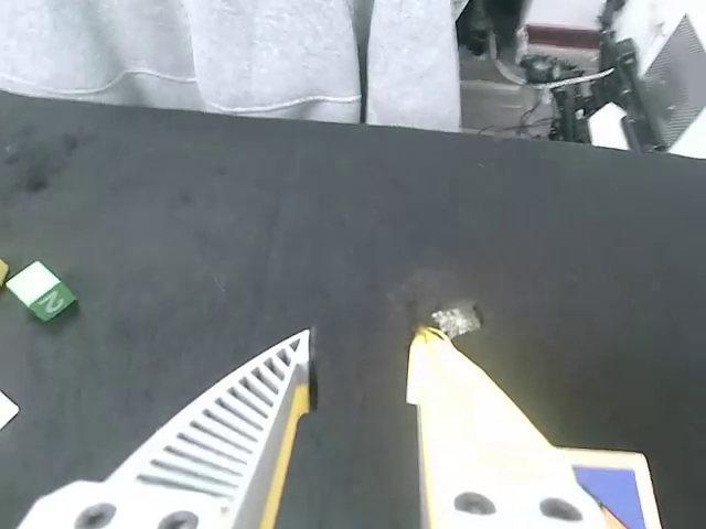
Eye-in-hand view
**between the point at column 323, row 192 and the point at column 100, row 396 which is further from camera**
point at column 323, row 192

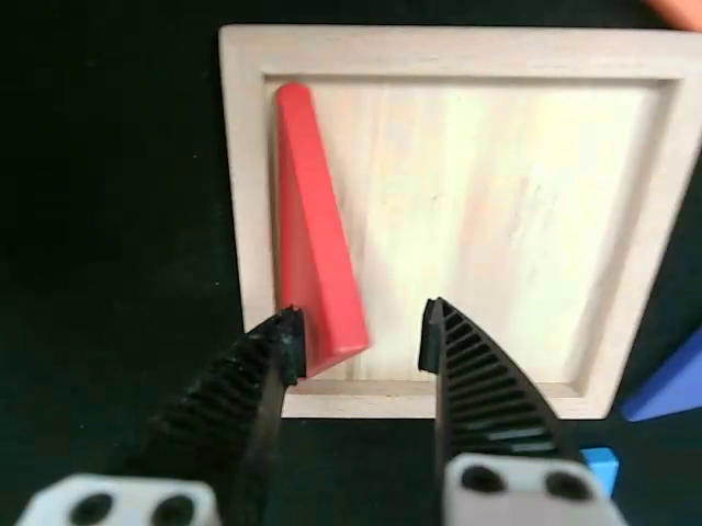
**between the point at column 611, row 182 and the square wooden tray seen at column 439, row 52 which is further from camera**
point at column 611, row 182

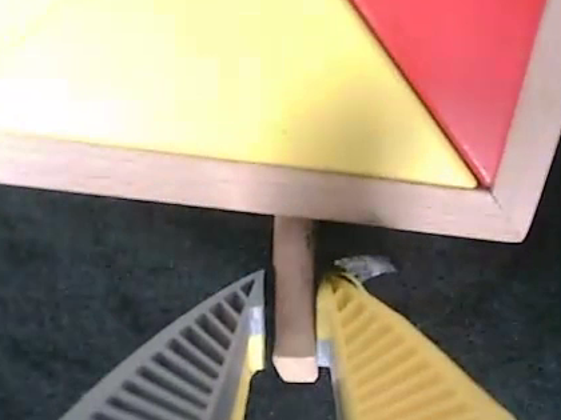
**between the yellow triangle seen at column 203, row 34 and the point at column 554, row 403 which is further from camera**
point at column 554, row 403

